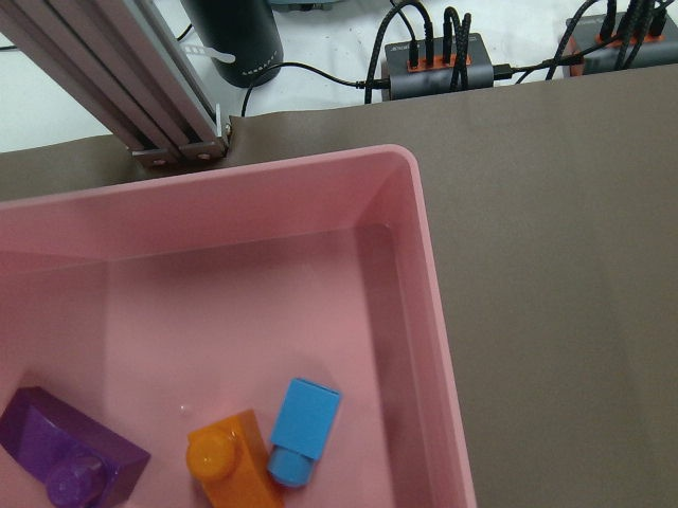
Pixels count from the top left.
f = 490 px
Edge to edge, the small blue block spans 1.2in.
In real life, the small blue block is about 2.3in long.
